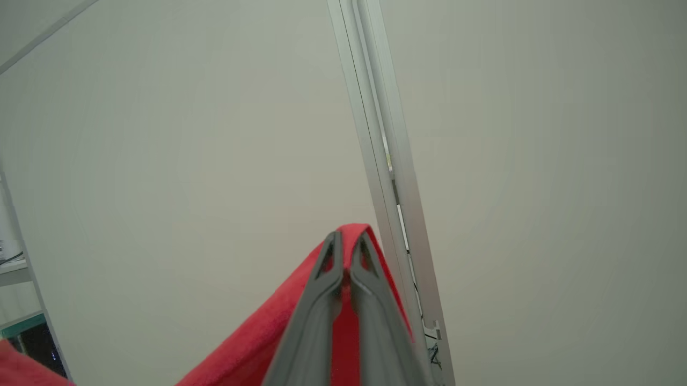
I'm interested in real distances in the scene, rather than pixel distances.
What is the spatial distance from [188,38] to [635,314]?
33.18 inches

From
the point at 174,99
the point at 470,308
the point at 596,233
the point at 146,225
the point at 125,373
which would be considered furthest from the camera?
the point at 125,373

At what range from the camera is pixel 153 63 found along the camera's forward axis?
51.0cm

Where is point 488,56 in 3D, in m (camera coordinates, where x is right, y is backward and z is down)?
(0.205, -0.366, -0.225)

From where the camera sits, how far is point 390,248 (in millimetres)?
449

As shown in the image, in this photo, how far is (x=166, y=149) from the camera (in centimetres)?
53.7

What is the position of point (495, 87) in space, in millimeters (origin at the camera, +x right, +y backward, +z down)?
(218, -370, -182)

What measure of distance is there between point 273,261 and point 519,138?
460 millimetres

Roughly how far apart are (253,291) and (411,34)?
0.535 m

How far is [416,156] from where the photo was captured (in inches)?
16.57

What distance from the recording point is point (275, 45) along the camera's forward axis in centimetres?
43.5

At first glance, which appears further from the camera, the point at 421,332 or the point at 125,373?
the point at 125,373

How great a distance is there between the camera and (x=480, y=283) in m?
0.413

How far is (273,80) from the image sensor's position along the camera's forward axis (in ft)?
1.473

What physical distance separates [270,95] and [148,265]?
48.5cm

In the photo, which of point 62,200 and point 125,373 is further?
point 125,373

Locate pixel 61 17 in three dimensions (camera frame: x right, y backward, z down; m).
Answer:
(-0.579, -0.502, -0.407)

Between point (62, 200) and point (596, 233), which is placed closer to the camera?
point (596, 233)

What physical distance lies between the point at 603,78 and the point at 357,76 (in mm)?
332

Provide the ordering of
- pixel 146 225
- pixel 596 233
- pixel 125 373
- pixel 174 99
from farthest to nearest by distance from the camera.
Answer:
pixel 125 373, pixel 146 225, pixel 174 99, pixel 596 233

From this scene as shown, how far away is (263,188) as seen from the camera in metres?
0.498

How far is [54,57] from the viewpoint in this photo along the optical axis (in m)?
0.534

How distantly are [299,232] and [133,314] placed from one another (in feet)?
1.621
